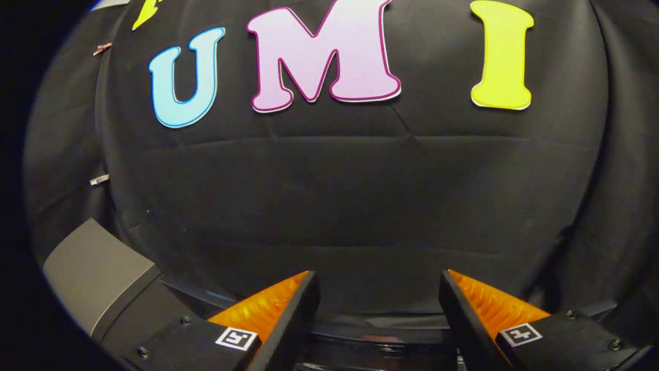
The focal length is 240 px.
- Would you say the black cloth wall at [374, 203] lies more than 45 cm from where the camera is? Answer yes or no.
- Yes.
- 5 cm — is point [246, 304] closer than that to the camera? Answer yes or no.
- No.
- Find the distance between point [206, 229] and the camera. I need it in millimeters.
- Approx. 782 mm.
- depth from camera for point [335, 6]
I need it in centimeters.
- Approx. 39.9 cm.
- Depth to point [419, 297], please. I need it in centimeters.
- Approx. 68.3 cm.
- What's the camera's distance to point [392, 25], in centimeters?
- Approx. 39.3 cm.
